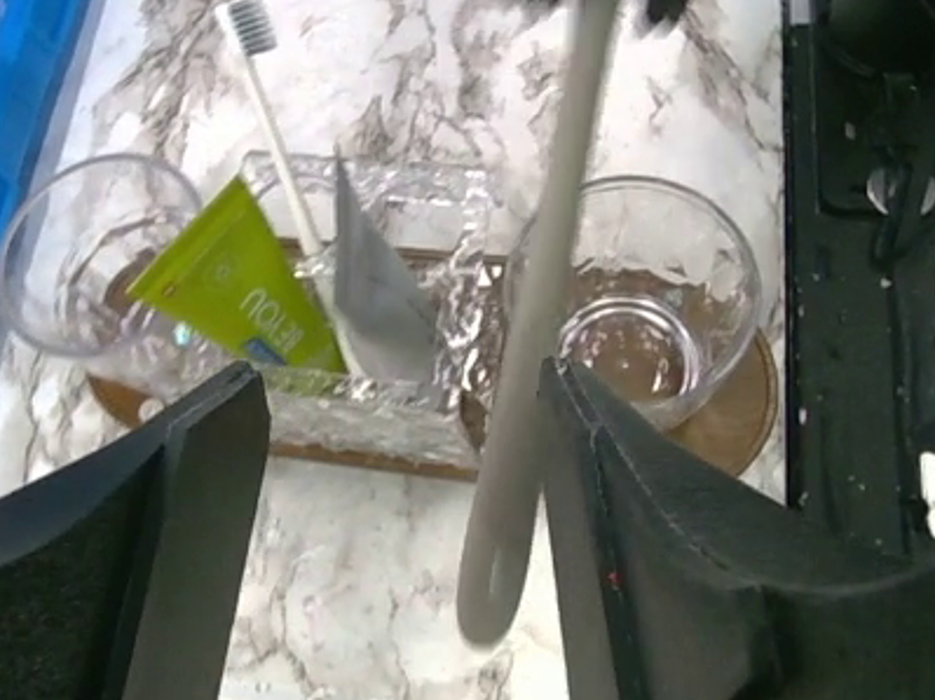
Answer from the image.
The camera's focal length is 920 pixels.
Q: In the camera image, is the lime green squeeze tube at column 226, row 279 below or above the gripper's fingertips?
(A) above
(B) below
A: A
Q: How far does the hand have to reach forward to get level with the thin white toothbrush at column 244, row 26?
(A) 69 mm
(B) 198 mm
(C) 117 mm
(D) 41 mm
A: B
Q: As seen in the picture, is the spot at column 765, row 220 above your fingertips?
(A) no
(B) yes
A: B
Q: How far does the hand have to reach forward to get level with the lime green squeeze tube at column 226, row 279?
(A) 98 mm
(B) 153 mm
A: A
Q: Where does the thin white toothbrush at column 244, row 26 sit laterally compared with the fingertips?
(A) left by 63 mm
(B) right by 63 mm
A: A
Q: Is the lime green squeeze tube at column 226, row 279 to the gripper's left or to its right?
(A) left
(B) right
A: A
